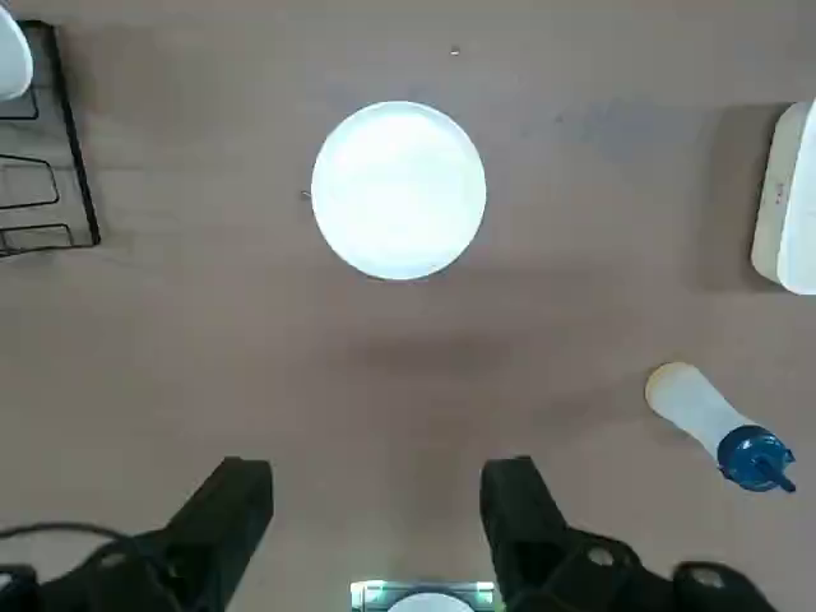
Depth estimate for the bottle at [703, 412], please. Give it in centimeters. 49.4 cm.
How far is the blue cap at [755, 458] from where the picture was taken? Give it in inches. 17.2 in.
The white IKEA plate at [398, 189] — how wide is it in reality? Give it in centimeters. 18.5 cm.
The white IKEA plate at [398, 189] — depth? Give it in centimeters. 53.4 cm.
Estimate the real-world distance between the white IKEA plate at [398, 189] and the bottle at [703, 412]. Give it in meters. 0.389 m.
